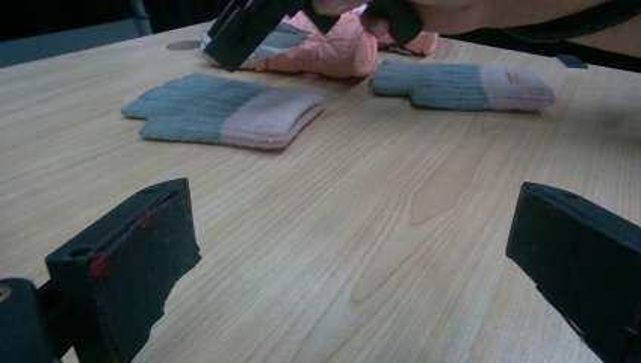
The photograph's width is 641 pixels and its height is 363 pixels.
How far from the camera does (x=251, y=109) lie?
25.3cm

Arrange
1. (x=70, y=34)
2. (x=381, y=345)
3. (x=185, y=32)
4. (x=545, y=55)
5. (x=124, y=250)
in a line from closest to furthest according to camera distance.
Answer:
(x=124, y=250), (x=381, y=345), (x=545, y=55), (x=185, y=32), (x=70, y=34)

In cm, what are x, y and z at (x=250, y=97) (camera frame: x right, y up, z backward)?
(-5.9, 7.0, -27.4)

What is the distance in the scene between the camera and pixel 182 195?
0.09 metres

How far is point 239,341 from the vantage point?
12.8 cm

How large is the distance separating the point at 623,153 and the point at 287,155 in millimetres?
242

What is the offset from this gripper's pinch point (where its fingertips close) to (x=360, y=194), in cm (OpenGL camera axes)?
(1.5, 0.0, -8.5)

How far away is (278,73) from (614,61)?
0.41 m

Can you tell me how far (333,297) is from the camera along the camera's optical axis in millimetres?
144

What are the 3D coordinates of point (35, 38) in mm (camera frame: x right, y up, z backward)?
(-1103, 554, -1262)

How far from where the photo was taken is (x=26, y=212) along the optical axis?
0.606 ft

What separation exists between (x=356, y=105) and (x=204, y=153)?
139 mm

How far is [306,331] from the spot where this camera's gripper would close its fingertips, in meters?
0.06

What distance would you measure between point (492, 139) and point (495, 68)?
11.2cm

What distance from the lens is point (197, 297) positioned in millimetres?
143

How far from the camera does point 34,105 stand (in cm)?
29.5

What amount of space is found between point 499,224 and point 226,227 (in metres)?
0.15

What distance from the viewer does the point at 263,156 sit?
0.23m

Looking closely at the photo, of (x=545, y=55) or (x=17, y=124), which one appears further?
(x=545, y=55)

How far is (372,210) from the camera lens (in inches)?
7.36

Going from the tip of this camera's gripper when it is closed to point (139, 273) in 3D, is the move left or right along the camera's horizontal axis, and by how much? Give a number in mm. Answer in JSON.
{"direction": "left", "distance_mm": 48}

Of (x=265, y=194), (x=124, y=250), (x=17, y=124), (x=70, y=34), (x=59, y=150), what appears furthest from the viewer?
(x=70, y=34)

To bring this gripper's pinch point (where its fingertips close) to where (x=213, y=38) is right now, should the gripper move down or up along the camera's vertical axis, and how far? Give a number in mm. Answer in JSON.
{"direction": "up", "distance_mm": 105}

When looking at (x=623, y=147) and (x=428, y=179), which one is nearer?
(x=428, y=179)

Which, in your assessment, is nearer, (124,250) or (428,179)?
(124,250)

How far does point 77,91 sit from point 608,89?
1.740 ft

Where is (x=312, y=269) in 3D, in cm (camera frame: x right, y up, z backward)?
(-0.4, -4.2, -15.5)
